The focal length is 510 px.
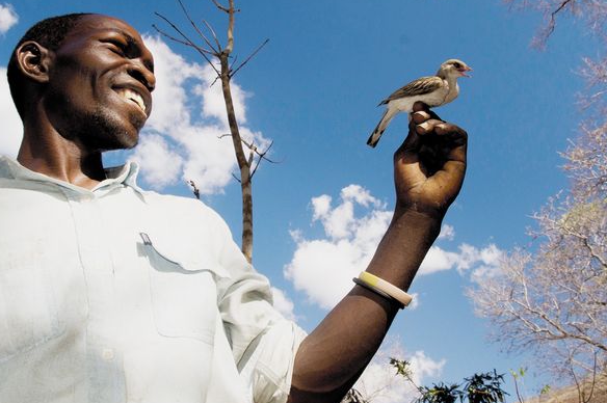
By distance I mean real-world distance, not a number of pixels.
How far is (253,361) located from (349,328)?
254 millimetres

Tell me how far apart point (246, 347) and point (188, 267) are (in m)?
0.27

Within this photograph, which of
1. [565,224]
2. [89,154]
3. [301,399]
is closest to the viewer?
[301,399]

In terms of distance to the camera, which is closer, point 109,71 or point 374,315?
point 374,315

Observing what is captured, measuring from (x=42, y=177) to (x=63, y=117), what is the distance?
0.39m

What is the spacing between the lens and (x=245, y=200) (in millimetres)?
4055

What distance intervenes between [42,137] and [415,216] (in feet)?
3.76

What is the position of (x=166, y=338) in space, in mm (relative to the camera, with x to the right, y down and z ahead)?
(-283, 283, 1055)

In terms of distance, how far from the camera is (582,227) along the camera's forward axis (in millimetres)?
15560

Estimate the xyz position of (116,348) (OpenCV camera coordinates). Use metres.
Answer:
(-0.36, 0.29, 0.99)

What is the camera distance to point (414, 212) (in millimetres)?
1364

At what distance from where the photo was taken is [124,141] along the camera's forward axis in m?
1.58

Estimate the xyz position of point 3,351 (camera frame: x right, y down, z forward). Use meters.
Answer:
(-0.57, 0.28, 0.96)

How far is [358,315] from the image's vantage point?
1259 mm

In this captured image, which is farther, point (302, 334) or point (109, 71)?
point (109, 71)

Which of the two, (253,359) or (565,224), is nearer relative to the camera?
(253,359)

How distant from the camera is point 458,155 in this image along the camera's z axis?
141 cm

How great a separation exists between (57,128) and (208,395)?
972 millimetres

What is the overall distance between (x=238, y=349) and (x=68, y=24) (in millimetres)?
1344

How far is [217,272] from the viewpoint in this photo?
1301 millimetres

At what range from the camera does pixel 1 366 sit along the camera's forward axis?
944 millimetres

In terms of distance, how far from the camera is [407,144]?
1.50m

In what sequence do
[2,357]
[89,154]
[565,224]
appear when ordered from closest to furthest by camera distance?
[2,357]
[89,154]
[565,224]
